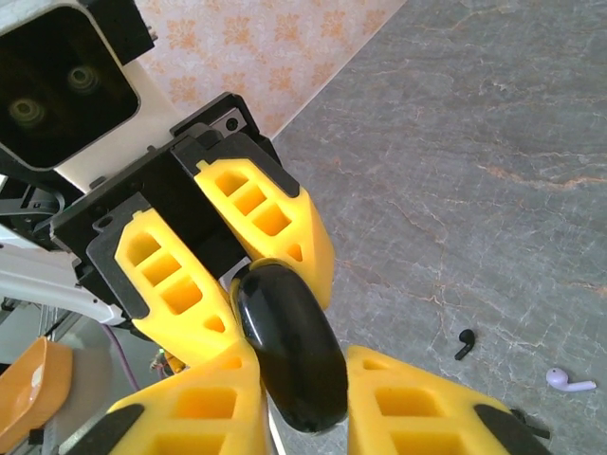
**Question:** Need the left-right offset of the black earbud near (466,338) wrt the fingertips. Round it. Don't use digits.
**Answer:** Fifteen centimetres right.

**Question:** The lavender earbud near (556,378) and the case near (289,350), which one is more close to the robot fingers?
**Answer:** The case.

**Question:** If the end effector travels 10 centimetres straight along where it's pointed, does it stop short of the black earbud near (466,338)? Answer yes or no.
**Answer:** Yes.

